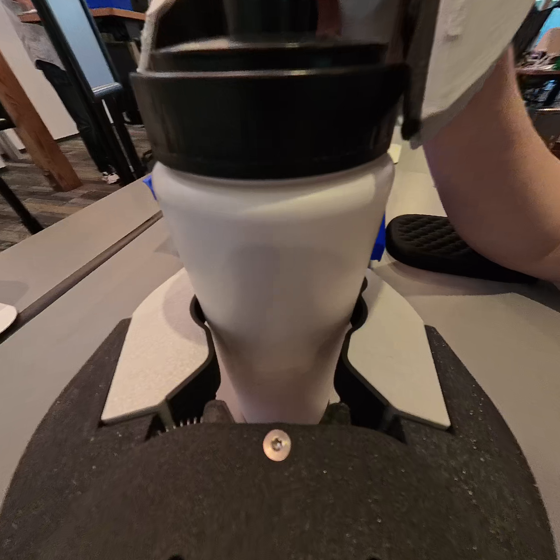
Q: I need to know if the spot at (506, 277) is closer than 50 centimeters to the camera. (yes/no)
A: yes
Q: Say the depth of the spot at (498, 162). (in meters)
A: 0.185 meters
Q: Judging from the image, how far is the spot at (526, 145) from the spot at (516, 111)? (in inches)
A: 1.1 inches
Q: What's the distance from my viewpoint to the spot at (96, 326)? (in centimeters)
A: 25.4 centimeters
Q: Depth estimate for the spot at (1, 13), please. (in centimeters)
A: 290.9 centimeters
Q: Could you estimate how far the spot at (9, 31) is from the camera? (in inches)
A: 115.9 inches
